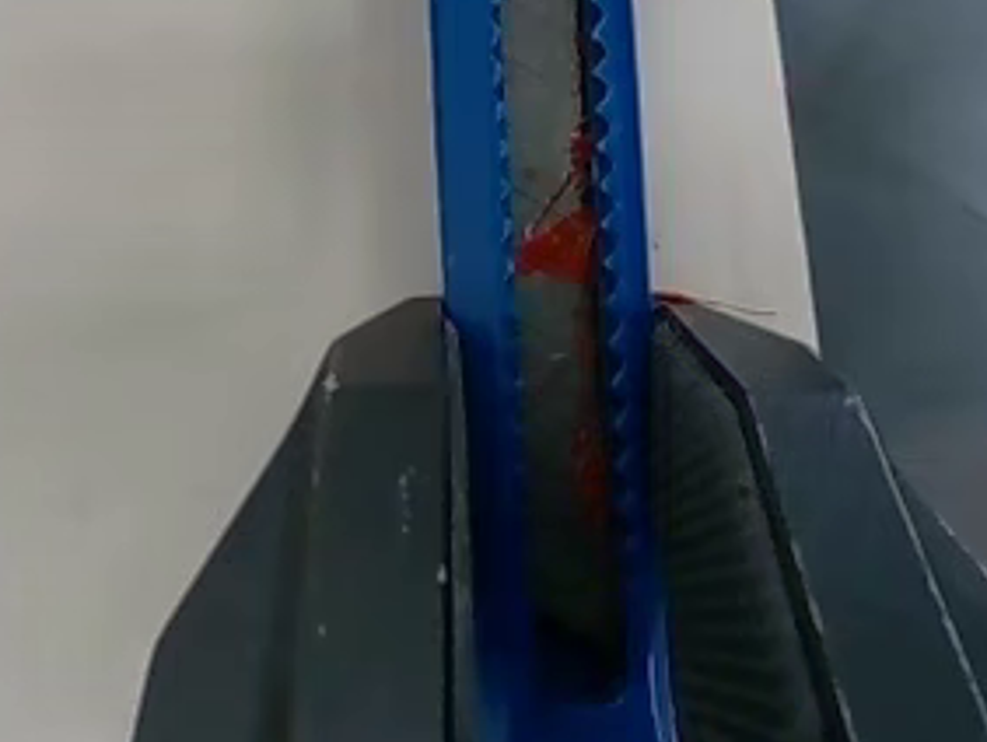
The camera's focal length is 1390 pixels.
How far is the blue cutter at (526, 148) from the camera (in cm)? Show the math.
Actual size ≈ 1.5 cm
Edges: (434, 154), (637, 143)
Apparent size = √((637 - 434)² + (154 - 143)²) = 203 px
Depth = focal length · actual size / apparent size = 1390 · 1.5 / 203 = 10.3 cm
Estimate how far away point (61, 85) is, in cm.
10.7
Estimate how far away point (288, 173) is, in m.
0.10
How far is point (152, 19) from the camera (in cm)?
10.8
